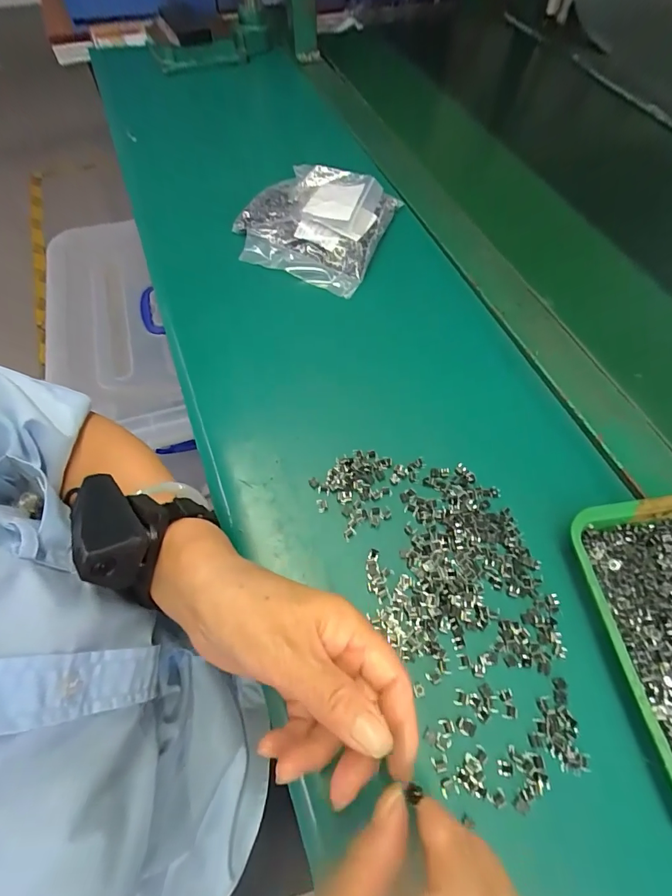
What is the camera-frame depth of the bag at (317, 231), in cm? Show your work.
Edge pixels: (242, 209), (373, 256)
True size parallel to the image plane ≈ 14.9 cm
Apparent size = sqrt((373 - 242)^2 + (256 - 209)^2) = 139 px
Focal length ≈ 420 px
Depth = focal length * true size / apparent size = 420 * 14.9 / 139 = 45.0 cm
